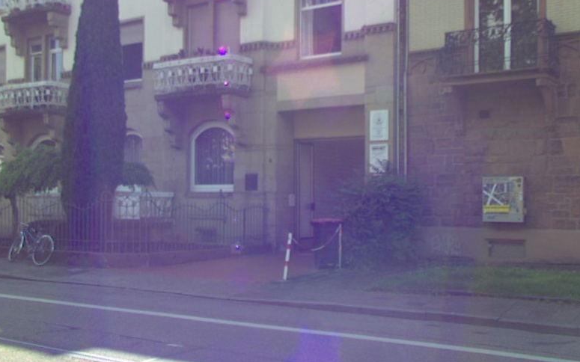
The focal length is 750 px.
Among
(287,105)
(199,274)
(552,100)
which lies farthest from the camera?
(287,105)

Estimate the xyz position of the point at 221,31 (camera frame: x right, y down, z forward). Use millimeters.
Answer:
(-2089, -4348, 22139)

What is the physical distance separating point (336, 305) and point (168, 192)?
12.2 m

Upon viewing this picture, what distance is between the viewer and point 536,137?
17.4 m

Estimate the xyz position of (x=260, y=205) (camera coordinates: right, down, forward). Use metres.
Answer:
(-0.84, 0.66, 20.82)

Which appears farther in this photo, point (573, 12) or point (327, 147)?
point (327, 147)

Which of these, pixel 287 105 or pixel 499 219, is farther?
pixel 287 105

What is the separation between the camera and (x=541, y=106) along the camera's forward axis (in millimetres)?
17336

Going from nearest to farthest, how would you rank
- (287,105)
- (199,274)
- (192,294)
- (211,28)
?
(192,294)
(199,274)
(287,105)
(211,28)

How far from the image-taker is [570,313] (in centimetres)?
1078

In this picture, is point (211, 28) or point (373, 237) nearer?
point (373, 237)

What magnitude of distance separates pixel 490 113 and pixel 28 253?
37.2ft

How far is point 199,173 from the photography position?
2303 cm

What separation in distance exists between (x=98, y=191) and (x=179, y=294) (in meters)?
5.47

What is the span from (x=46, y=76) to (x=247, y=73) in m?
9.09

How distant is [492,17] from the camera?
23.6 m

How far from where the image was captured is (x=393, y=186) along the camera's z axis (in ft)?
56.3

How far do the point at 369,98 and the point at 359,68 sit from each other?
839 mm

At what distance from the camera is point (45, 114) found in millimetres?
24754

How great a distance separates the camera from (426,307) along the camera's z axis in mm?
11385

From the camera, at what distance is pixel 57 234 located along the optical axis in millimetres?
20965

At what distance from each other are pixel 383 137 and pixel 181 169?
6.67m

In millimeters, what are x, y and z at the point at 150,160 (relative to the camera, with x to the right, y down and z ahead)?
(-4505, -641, 23776)
